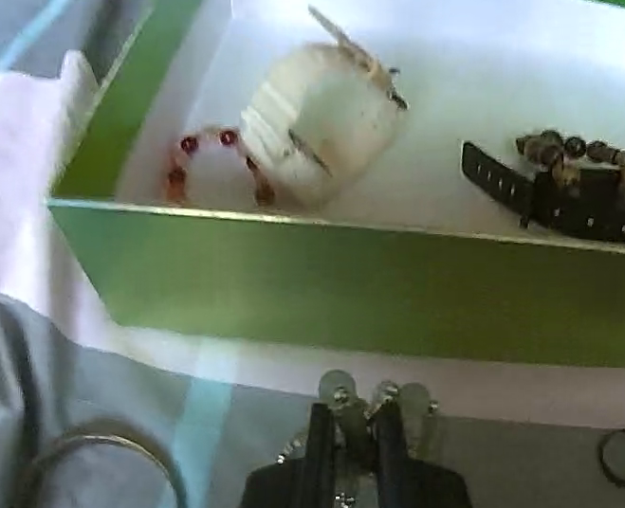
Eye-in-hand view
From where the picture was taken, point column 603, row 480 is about 17 centimetres away.
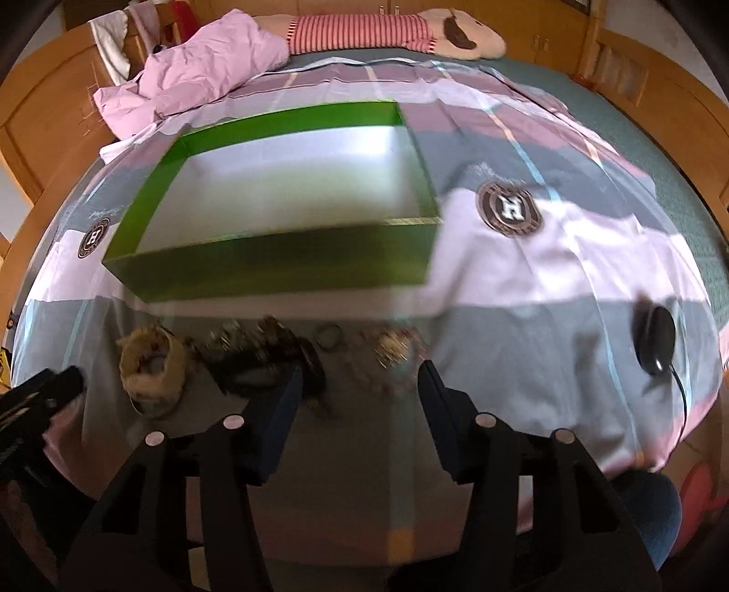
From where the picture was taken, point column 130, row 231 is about 20 centimetres away.
